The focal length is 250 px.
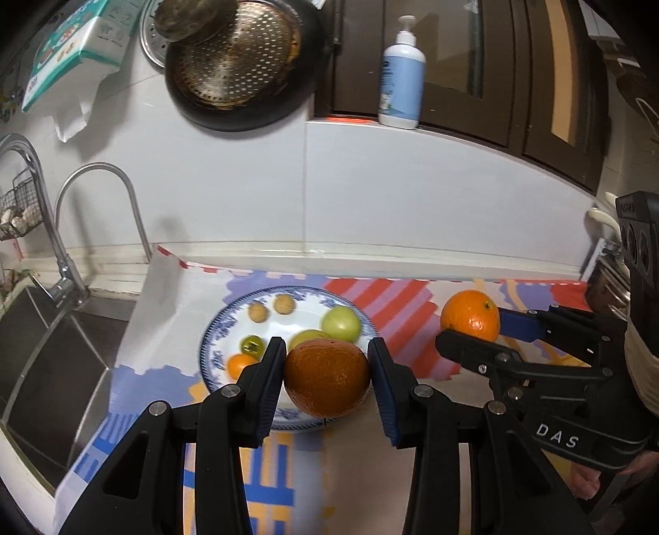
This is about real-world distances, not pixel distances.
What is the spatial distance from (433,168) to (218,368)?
38.4 cm

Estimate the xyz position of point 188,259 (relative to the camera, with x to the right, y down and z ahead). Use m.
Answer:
(-0.238, -0.036, 0.387)

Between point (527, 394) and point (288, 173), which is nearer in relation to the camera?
point (527, 394)

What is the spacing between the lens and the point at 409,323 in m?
0.340

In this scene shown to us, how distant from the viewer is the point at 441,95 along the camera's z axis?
0.301 m

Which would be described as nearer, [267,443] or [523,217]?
[267,443]

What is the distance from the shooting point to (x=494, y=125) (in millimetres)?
317

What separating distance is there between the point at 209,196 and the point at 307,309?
22.7 cm

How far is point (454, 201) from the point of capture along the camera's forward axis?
347 mm

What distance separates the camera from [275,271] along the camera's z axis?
15.72 inches

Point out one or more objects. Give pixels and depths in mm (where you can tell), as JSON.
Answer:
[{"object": "perforated insert", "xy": [239, 66]}, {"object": "blue-and-white plate", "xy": [218, 329], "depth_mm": 299}, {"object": "dark orange", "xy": [327, 377], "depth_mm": 94}, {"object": "steel sink", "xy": [49, 353]}, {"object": "pump bottle", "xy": [401, 78], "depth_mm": 248}]

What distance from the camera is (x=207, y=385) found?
0.750 ft

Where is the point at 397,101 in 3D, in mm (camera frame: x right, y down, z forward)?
(96, -242, 270)

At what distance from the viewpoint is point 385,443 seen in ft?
0.665

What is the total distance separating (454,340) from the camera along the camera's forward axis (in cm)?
12.9

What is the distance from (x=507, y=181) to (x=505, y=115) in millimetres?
142

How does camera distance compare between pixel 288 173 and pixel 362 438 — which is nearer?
pixel 362 438

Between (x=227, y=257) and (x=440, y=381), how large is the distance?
1.179 ft
